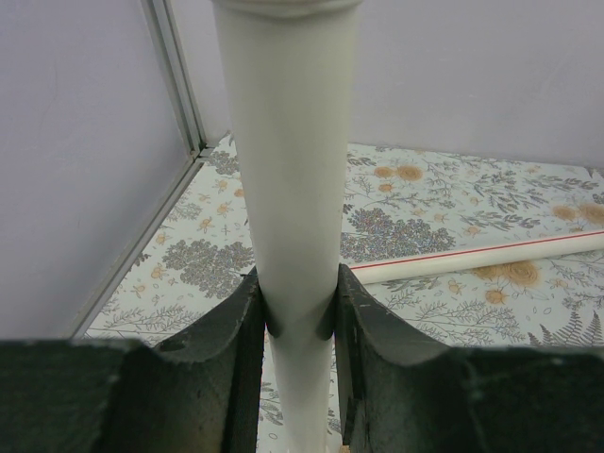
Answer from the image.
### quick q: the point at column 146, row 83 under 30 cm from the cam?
no

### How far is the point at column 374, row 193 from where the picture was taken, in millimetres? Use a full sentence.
Measured from the camera, the point at column 374, row 193 is 552 mm away.

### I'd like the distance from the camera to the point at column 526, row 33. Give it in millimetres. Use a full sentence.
The camera is separated from the point at column 526, row 33 by 483 mm.

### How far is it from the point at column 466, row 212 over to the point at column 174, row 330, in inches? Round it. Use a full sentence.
The segment joining the point at column 466, row 212 and the point at column 174, row 330 has a length of 16 in.

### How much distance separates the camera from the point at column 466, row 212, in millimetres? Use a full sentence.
In camera coordinates, the point at column 466, row 212 has a depth of 517 mm.

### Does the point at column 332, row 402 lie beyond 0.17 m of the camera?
yes

